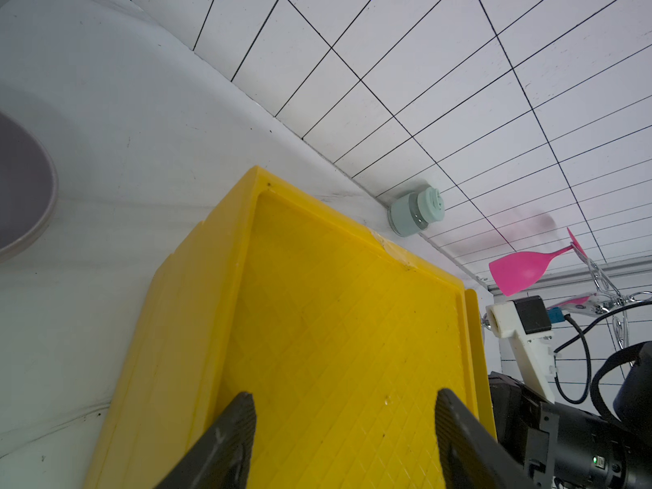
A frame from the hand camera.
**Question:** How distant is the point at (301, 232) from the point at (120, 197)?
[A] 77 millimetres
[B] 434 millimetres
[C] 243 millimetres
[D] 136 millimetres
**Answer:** [C] 243 millimetres

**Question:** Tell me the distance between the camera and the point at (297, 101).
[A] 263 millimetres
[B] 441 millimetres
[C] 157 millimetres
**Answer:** [B] 441 millimetres

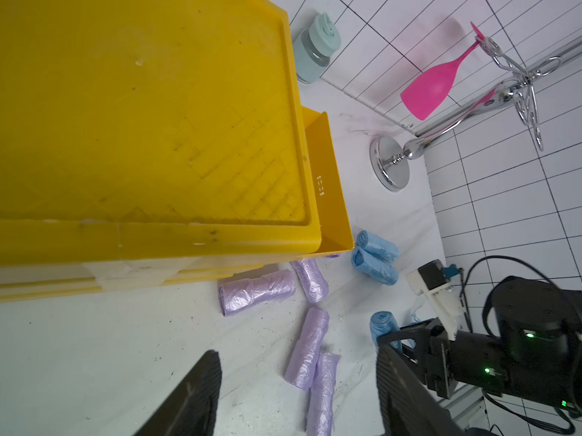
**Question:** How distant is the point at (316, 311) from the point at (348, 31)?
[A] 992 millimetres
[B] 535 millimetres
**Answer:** [B] 535 millimetres

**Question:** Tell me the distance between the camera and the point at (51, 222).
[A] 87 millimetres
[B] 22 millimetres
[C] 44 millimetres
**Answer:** [A] 87 millimetres

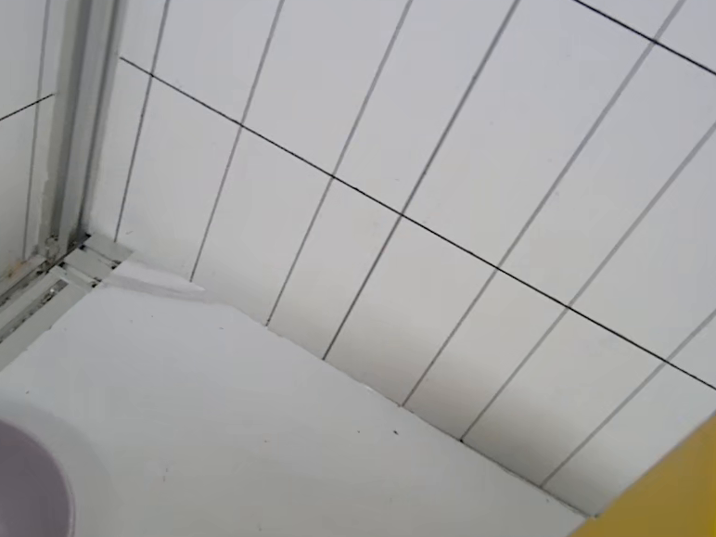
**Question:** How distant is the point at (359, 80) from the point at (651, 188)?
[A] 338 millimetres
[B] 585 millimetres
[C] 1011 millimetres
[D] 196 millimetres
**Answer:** [D] 196 millimetres

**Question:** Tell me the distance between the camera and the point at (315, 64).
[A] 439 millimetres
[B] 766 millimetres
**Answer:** [A] 439 millimetres

